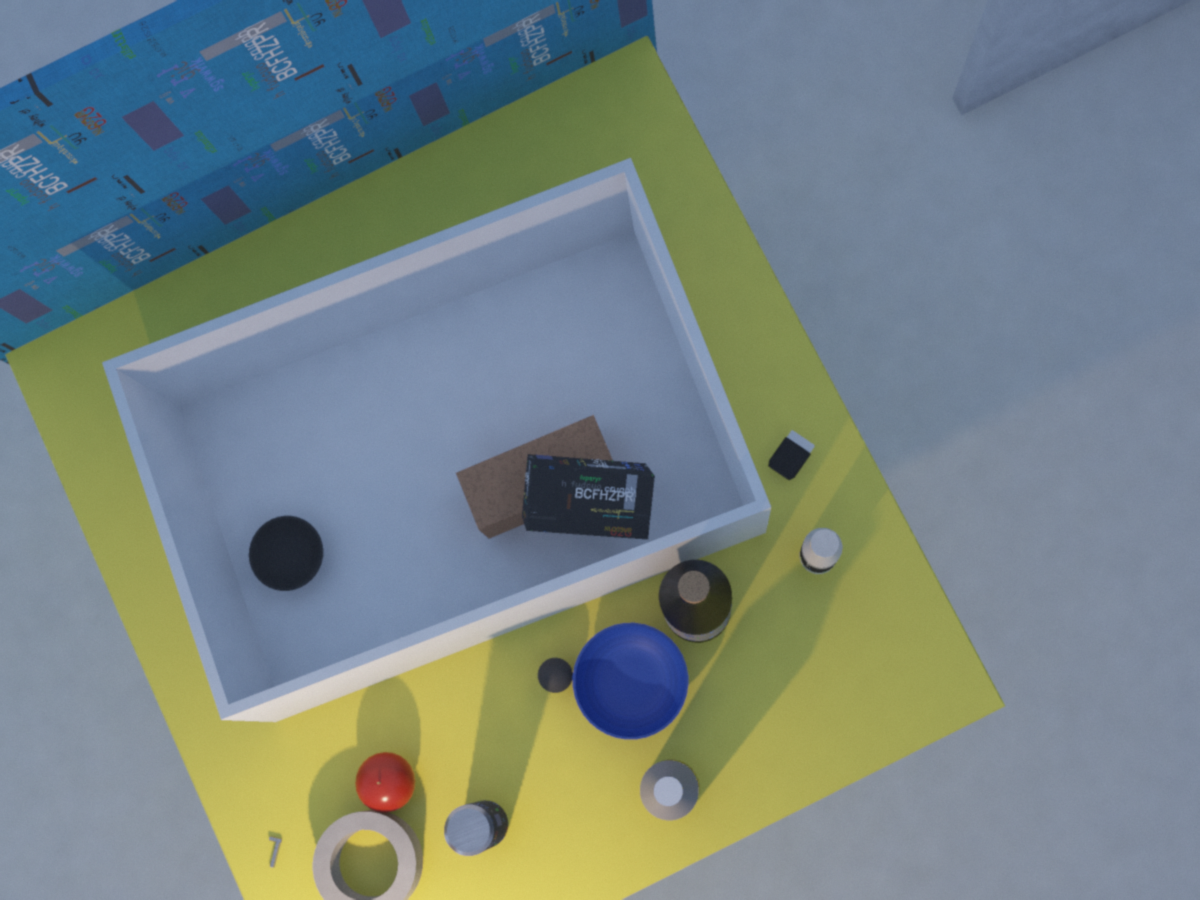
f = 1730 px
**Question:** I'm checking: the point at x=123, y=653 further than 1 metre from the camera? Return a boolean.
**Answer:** True

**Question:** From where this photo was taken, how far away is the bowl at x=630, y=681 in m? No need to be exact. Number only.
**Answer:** 2.0

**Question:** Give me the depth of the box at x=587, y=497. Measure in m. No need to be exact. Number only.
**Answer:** 1.8

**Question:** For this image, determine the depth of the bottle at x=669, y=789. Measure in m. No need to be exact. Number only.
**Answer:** 1.8

